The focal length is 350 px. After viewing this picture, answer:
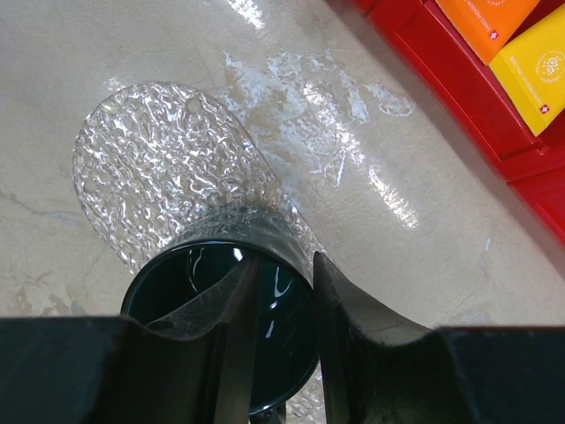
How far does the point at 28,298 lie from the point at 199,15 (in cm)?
22.2

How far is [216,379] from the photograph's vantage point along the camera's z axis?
0.203 feet

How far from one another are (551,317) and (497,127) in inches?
6.41

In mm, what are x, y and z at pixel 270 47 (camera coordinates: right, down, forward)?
(-11, -99, 201)

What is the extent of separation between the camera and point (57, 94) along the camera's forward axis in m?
0.21

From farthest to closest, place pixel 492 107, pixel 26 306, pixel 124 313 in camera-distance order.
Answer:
pixel 26 306
pixel 492 107
pixel 124 313

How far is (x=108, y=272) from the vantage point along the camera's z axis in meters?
0.24

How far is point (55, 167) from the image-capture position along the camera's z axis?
0.713 ft

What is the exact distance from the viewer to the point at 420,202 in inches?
8.93

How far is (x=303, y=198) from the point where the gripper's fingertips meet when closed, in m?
0.08

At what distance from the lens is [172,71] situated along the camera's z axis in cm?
20.3

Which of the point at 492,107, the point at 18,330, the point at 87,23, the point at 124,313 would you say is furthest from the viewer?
the point at 87,23

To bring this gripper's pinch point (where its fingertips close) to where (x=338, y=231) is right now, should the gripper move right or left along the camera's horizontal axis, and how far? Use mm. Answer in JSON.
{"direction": "right", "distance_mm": 34}

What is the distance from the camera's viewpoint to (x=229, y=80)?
0.20m

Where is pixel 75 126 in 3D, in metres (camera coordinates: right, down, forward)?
(-0.131, -0.056, 0.211)

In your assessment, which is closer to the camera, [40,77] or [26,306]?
[40,77]

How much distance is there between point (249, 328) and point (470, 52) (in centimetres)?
15.8

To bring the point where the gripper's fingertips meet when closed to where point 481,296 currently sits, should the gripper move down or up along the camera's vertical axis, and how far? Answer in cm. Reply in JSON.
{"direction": "down", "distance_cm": 3.8}

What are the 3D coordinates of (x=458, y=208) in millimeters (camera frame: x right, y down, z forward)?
(112, -6, 228)

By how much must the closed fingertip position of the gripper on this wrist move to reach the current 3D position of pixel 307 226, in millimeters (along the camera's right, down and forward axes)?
(13, -12, 80)

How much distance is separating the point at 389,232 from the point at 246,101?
125 millimetres

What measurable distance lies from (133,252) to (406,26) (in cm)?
20.8

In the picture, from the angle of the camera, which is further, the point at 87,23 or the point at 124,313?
the point at 87,23

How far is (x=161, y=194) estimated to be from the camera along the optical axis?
221 millimetres

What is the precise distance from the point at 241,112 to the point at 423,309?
18.4cm

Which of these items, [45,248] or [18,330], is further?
[45,248]

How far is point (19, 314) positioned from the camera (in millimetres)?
245
